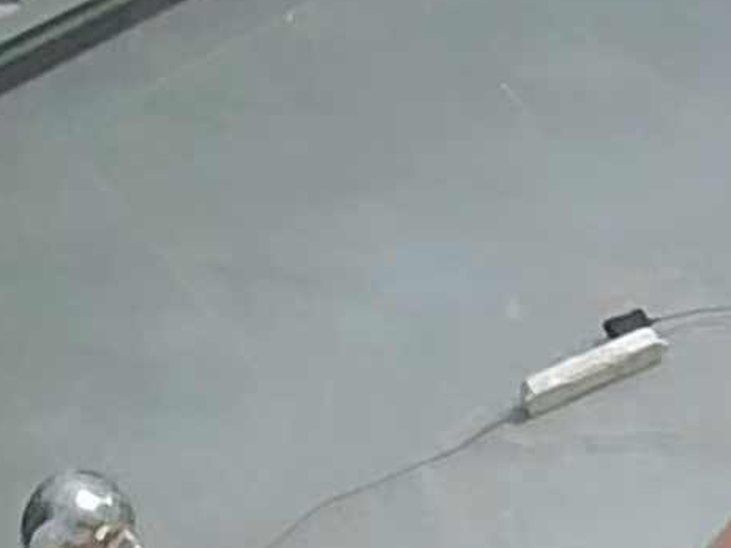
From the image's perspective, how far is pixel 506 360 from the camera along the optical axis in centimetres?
161.8

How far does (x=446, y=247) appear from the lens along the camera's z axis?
172.6 cm

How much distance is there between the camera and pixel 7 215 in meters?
1.734

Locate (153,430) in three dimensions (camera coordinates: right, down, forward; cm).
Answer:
(-27.0, 19.9, 151.6)

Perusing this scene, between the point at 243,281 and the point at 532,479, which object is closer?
the point at 532,479

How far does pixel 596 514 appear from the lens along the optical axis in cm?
146.7

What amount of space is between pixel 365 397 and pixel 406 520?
21.1cm

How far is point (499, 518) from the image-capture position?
4.800 feet

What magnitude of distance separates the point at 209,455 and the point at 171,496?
0.073 m

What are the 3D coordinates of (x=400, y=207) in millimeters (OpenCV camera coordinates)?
(51, -98, 1759)

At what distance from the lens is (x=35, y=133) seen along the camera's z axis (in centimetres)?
179.3

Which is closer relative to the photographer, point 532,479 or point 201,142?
point 532,479

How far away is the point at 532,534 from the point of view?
145.7cm

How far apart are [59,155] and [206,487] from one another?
0.585m

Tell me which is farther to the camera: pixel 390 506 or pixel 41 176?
pixel 41 176

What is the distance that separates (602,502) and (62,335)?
77.4 centimetres

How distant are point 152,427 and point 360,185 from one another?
1.624 feet

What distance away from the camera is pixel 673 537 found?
1457mm

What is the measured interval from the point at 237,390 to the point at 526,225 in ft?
1.650

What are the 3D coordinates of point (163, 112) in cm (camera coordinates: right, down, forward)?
(-31.1, -24.8, 182.3)

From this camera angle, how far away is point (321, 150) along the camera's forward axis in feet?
5.994
